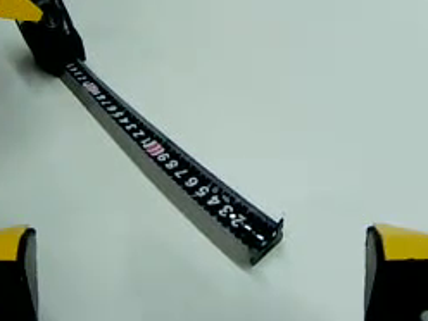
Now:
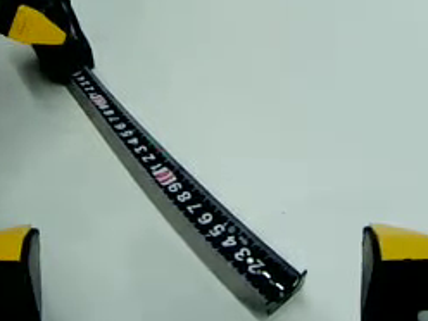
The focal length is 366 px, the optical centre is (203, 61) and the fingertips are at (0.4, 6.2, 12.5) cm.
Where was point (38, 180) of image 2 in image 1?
[38, 161]
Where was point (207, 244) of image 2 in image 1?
[205, 213]
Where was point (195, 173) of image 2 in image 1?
[185, 149]
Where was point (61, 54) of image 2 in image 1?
[55, 46]
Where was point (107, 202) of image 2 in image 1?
[106, 193]
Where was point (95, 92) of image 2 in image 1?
[88, 80]
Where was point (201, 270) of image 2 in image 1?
[198, 261]
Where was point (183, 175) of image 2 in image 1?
[171, 146]
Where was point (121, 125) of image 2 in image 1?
[113, 107]
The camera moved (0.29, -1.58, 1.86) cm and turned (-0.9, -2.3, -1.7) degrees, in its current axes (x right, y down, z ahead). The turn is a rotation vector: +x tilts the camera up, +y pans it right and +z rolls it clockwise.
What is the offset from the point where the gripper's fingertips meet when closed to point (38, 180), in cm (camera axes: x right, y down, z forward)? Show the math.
Same point in image 1: (38, 161)
Lens distortion: too large to triangulate
Depth ≈ 23.7 cm
Right of the camera ≈ -12.0 cm
Down from the camera ≈ 8.7 cm
From the fingertips = (right, down, depth) − fingertips = (-12.0, 8.7, 23.7) − (0.4, 6.2, 12.5) = (-12.4, 2.5, 11.2) cm
Between the fingers? no
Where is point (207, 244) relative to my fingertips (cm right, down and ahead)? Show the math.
Same point in image 1: (205, 213)
Lens distortion: too large to triangulate
Depth ≈ 17.6 cm
Right of the camera ≈ 0.2 cm
Down from the camera ≈ 9.7 cm
From the fingertips = (right, down, depth) − fingertips = (0.2, 9.7, 17.6) − (0.4, 6.2, 12.5) = (-0.2, 3.5, 5.1) cm
Between the fingers? no
